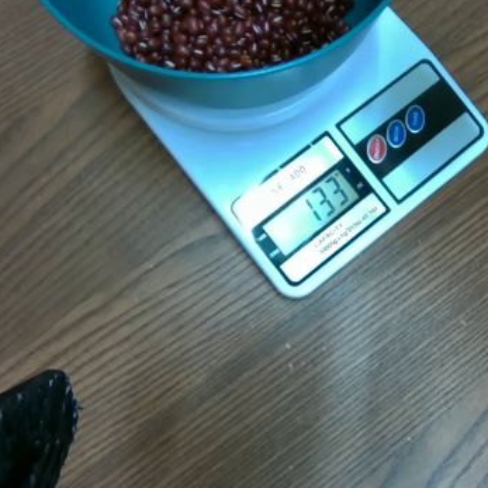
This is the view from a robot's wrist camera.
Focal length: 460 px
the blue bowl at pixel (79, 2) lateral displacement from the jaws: left by 9.9 cm
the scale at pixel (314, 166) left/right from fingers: right by 0.9 cm
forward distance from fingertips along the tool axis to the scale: 16.8 cm
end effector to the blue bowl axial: 15.9 cm
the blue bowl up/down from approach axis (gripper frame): up by 7.7 cm
